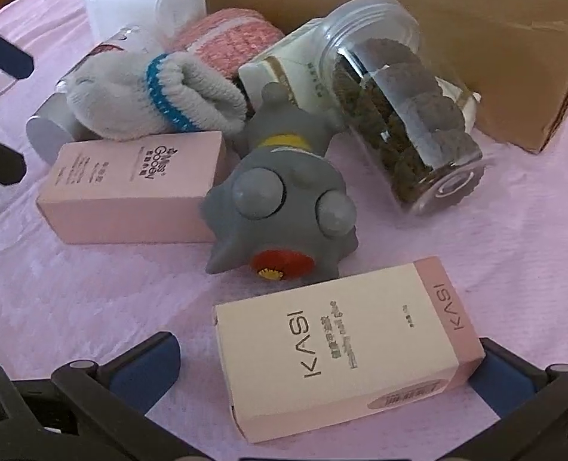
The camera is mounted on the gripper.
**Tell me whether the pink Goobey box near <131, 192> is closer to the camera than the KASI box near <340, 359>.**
no

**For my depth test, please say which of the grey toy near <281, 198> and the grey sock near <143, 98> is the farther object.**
the grey sock

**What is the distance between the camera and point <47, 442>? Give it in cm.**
5.7 cm

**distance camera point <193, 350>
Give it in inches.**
6.0 in

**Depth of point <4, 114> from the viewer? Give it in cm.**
26.3 cm

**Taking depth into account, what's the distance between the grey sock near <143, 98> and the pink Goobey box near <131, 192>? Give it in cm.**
3.8 cm

